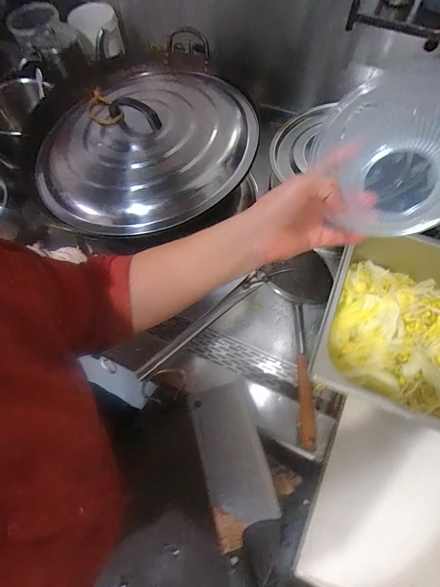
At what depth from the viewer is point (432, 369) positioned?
45.1 centimetres

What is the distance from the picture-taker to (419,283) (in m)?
0.53

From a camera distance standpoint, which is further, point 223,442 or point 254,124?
point 254,124

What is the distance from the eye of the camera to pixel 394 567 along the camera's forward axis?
1.332ft

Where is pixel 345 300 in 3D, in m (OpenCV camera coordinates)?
(0.194, 0.011, 0.494)

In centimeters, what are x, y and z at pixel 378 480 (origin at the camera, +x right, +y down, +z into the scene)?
(22.3, 26.3, 44.9)

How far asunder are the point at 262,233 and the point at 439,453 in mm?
417

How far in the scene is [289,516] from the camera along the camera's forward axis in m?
0.44

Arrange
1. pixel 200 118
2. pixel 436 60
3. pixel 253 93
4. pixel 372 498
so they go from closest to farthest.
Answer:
pixel 372 498 → pixel 436 60 → pixel 200 118 → pixel 253 93

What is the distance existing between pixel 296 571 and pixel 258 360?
0.947ft

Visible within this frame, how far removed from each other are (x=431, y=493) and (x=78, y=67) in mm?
1093

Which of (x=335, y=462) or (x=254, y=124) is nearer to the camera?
(x=335, y=462)

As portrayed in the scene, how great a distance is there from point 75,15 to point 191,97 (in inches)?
20.39

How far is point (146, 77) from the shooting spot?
27.30 inches

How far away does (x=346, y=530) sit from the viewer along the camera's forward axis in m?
0.43

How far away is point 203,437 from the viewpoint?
47.1 cm

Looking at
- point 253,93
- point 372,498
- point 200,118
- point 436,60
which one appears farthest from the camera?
point 253,93

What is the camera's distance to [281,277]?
0.55 metres

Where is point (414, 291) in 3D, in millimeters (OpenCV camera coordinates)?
(319, -3, 522)

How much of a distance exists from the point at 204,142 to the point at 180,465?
0.51m

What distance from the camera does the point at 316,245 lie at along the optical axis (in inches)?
13.07

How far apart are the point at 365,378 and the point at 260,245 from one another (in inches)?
10.11

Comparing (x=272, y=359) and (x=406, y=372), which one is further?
(x=272, y=359)
